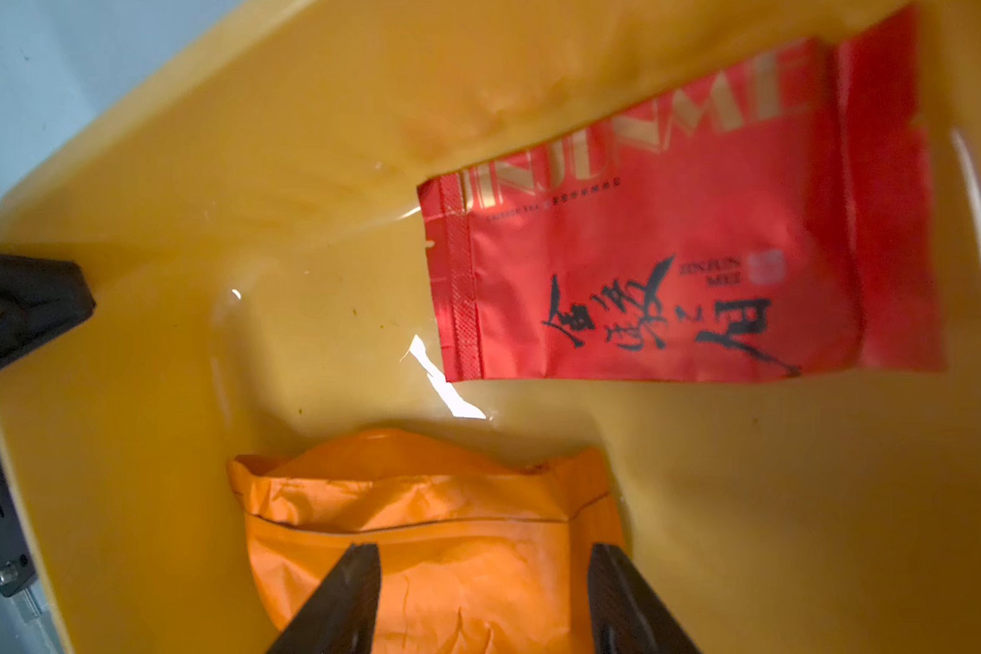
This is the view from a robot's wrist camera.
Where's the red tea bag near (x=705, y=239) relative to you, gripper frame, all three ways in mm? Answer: right 41 mm, up 66 mm and forward 17 mm
